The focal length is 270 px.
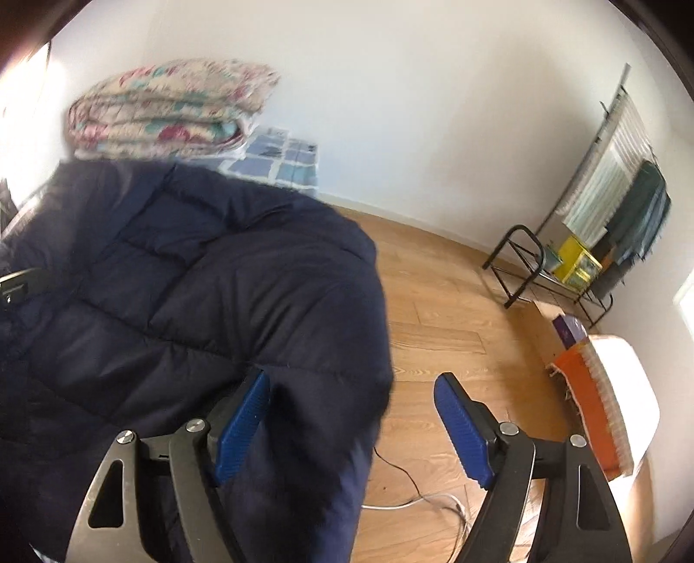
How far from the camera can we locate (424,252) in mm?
1419

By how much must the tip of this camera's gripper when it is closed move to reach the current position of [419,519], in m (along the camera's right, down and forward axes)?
(0.174, 0.535, 0.376)

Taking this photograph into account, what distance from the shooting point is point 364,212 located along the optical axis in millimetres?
1493

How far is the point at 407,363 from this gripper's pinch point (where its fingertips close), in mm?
771

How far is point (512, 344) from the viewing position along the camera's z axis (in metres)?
1.146

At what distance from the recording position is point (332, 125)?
1.099m

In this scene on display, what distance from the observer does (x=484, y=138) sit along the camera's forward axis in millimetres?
1159

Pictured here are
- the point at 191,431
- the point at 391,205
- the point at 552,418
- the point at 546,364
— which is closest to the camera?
the point at 191,431

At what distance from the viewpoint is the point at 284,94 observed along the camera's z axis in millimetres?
942

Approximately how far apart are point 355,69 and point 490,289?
1.378 m

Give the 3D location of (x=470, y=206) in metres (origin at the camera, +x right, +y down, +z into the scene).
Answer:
(0.746, -0.582, 1.504)

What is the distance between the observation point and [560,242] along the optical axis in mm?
1489

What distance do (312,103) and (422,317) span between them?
3.574 feet

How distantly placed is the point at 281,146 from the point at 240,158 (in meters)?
0.250

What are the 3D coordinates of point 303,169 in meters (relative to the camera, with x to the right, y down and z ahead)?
(-0.156, -0.419, 0.790)

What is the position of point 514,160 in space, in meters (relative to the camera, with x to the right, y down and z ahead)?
(0.975, -0.837, 1.236)

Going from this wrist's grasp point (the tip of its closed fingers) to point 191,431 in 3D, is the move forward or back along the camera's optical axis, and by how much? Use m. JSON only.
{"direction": "back", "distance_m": 0.066}

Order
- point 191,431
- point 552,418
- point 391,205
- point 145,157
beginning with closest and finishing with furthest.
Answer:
point 191,431 → point 145,157 → point 552,418 → point 391,205

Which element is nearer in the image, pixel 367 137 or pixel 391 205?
pixel 367 137

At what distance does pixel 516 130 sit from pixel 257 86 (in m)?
1.369

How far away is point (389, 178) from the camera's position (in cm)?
134.8

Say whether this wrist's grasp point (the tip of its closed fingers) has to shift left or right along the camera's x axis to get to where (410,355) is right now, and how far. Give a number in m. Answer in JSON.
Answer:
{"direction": "right", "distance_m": 0.198}

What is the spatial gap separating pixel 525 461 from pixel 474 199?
1.713m

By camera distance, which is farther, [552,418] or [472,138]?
[472,138]

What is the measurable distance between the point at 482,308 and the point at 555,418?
0.685 m

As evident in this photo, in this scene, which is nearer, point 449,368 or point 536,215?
point 449,368

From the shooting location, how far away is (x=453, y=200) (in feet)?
4.822
